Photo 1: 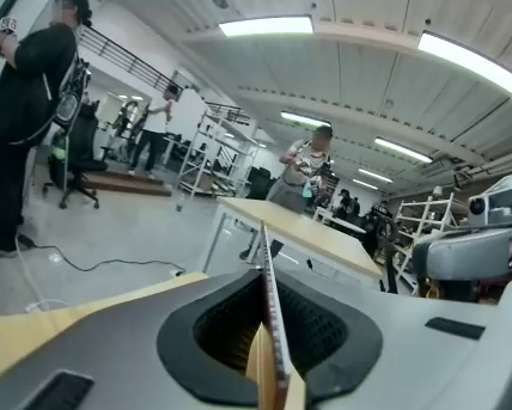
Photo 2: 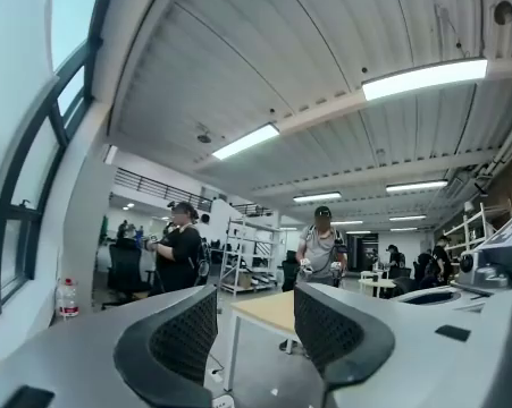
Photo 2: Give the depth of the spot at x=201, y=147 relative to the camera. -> 3.03 meters
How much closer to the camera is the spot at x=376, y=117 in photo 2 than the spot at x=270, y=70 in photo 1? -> 0.91 meters
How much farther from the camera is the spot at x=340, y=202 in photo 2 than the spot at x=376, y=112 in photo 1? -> 2.22 meters
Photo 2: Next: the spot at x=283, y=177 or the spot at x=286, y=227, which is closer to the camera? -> the spot at x=283, y=177
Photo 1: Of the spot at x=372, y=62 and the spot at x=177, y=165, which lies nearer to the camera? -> the spot at x=372, y=62
